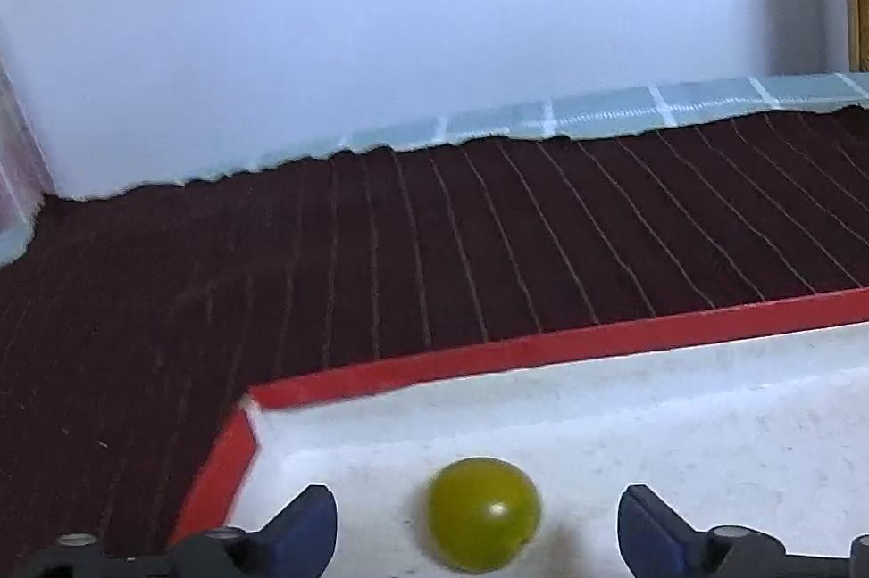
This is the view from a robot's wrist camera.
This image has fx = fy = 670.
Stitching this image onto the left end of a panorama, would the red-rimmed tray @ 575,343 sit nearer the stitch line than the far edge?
Yes
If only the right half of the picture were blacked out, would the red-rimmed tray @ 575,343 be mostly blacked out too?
Yes
